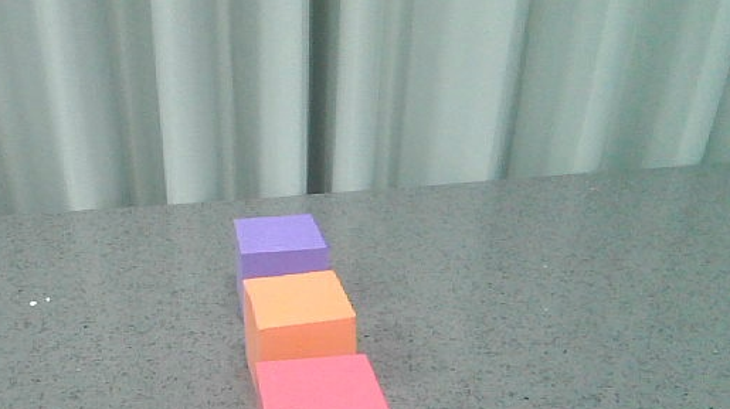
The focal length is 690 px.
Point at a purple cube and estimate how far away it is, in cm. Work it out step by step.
Pixel: (277, 245)
Edges: (239, 253), (326, 245)
Size in pixels = √((326 - 239)² + (253 - 245)²) = 87 px
Real size ≈ 6.2 cm
Depth = focal length · real size / size in pixels = 690 · 6.2 / 87 = 49.2 cm
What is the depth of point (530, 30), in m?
0.714
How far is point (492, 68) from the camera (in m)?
0.694
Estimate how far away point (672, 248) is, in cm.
59.5
